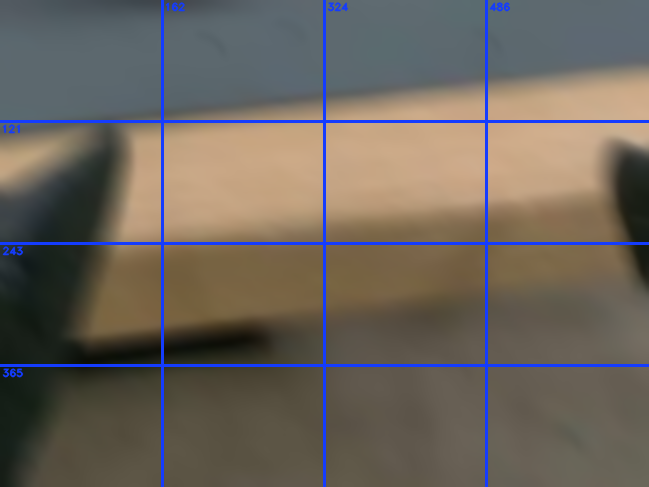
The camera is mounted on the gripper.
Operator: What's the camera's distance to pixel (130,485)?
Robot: Approx. 97.7cm
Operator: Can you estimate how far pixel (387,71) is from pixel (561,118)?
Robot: Approx. 5.1cm
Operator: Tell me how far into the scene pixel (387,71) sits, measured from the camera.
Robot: Approx. 18.7cm
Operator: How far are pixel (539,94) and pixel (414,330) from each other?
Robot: Approx. 99.4cm
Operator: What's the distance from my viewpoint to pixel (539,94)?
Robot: Approx. 18.1cm
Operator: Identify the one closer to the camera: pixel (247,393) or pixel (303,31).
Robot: Pixel (303,31)
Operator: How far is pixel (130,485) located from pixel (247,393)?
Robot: Approx. 21.2cm
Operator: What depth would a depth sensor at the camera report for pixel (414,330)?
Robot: Approx. 115.8cm
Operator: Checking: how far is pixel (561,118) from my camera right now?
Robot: Approx. 17.4cm
